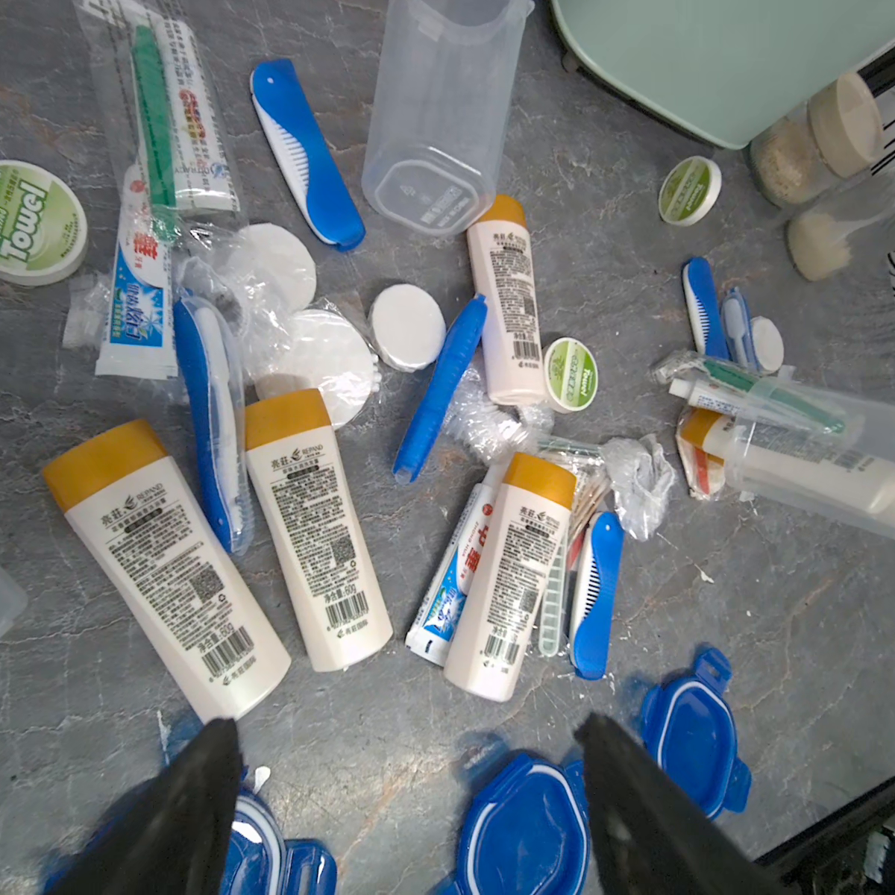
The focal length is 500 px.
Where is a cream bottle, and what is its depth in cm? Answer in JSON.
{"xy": [121, 492], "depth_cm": 19.2}
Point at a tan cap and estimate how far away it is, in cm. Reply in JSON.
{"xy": [126, 449], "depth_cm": 19.6}
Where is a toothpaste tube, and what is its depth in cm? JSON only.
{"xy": [429, 638], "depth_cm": 26.2}
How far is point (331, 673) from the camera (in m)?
0.24
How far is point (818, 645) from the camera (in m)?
0.43
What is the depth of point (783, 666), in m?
0.40
